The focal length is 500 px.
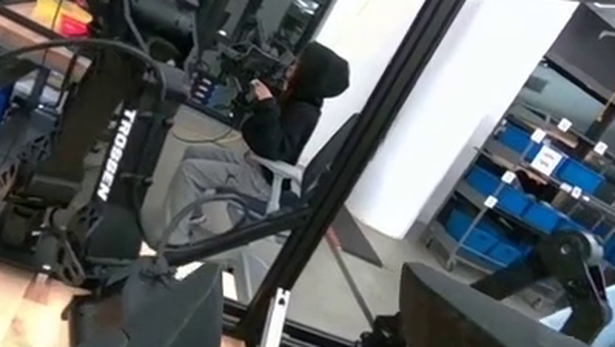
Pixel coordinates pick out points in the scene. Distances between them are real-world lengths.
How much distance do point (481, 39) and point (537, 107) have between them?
148.0 cm

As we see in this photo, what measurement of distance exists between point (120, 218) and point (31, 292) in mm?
253

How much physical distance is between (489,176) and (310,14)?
2.328 meters

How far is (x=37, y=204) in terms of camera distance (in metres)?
0.616

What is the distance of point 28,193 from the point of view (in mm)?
582

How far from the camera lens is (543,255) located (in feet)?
2.029

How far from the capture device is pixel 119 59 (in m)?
0.479

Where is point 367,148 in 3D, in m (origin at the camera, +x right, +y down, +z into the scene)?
(0.078, -0.032, 0.678)

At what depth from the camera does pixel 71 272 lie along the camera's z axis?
44.0 centimetres

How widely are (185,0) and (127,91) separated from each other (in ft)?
0.384

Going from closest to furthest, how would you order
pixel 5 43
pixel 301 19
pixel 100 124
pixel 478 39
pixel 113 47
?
pixel 113 47 → pixel 100 124 → pixel 5 43 → pixel 478 39 → pixel 301 19

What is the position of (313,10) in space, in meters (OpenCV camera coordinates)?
(0.045, -1.498, 4.691)

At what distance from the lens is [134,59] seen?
0.446m

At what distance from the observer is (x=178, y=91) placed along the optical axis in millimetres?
460

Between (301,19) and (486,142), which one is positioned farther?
(486,142)

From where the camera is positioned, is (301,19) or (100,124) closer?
(100,124)

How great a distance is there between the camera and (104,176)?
0.450 meters

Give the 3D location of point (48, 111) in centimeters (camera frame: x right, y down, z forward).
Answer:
(-147.4, -35.1, 275.2)

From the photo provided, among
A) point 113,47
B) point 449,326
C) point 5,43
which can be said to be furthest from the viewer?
point 5,43

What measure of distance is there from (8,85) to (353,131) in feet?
7.811

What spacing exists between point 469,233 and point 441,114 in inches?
56.51

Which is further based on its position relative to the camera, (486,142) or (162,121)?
(486,142)

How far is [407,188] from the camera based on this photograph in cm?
446.1
